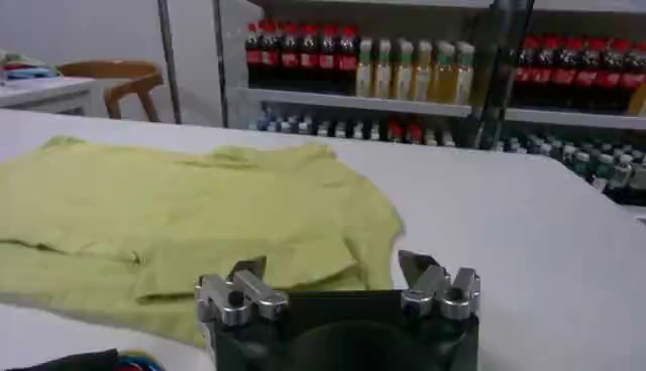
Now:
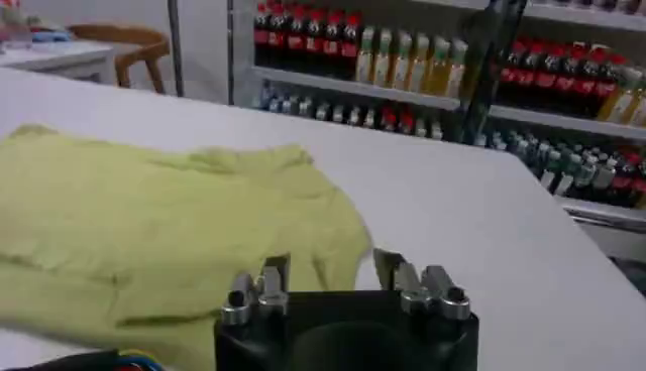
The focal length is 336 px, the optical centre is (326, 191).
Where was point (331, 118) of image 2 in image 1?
[334, 135]
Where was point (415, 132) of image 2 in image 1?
[425, 143]
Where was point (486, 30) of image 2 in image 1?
[493, 29]
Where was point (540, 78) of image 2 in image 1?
[558, 74]
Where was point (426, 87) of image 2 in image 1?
[433, 94]
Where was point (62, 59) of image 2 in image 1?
[38, 94]
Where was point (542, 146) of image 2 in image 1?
[567, 148]
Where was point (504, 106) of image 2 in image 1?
[520, 108]
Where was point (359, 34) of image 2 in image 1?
[357, 45]
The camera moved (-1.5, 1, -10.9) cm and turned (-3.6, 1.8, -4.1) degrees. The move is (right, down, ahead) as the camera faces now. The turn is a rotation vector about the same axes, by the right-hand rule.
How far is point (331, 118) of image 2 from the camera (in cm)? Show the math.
Same point in image 1: (334, 135)
Lens distortion: small
Corrected for the turn = (334, 135) rotated by (3.6, -1.8, 4.1) degrees = (328, 113)
Parallax in y = 113 - 118 = -5 px, too small to triangulate
Estimated depth ≈ 149.2 cm
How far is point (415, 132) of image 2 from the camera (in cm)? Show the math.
Same point in image 1: (425, 143)
Lens distortion: small
Corrected for the turn = (425, 143) rotated by (3.6, -1.8, 4.1) degrees = (419, 129)
Parallax in x = 419 - 415 = 4 px, too small to triangulate
Estimated depth ≈ 144.3 cm
